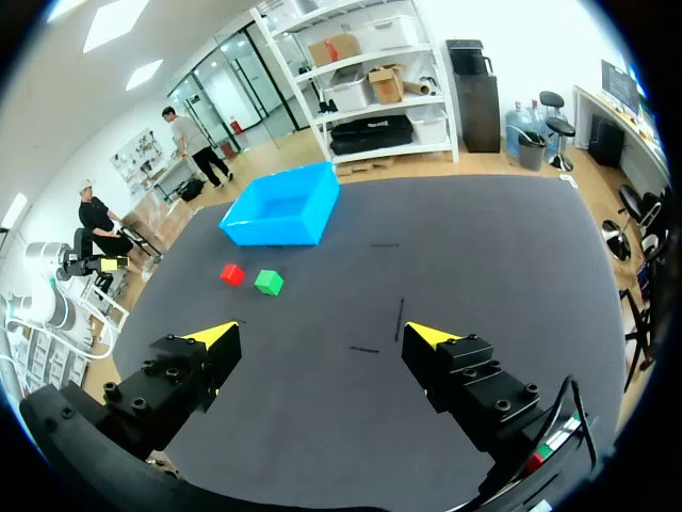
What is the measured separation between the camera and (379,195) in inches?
16.88

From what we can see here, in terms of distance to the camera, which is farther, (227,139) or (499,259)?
(227,139)

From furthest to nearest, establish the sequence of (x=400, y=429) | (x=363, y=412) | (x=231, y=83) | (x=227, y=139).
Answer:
(x=227, y=139)
(x=231, y=83)
(x=363, y=412)
(x=400, y=429)

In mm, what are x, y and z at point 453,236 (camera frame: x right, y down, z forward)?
(187, -20, 305)

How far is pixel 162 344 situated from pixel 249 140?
4474 millimetres

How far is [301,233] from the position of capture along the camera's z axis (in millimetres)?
383

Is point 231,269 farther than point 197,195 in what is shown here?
No

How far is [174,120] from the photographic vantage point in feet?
6.372

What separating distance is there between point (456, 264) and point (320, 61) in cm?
169.0

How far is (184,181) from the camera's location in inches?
146.31

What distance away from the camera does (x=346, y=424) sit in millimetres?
196

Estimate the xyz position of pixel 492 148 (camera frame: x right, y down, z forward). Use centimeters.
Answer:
(137.5, -84.6, 139.2)

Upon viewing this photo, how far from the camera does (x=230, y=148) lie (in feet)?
12.608

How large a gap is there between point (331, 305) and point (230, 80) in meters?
4.615

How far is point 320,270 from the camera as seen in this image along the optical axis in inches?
14.27

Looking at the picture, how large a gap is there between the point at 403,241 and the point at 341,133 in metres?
1.756

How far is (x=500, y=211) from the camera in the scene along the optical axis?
291 mm

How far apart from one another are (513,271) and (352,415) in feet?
0.891

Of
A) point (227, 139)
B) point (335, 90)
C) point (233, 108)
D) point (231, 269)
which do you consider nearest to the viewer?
point (231, 269)

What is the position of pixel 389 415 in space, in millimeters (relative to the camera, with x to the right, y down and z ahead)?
(64, 178, 188)

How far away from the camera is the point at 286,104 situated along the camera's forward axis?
3118 mm

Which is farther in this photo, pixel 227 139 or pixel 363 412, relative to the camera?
pixel 227 139

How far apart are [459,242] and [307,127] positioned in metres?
3.642
